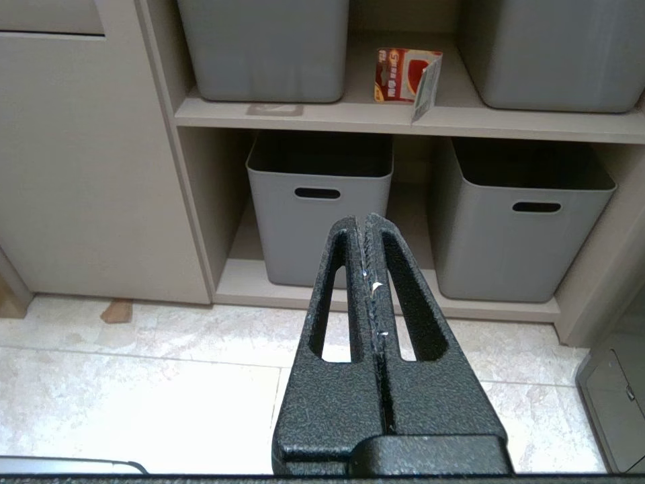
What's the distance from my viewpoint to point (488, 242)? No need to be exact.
About 79 cm
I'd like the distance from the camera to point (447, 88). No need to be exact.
About 74 cm
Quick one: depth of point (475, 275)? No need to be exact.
About 86 cm
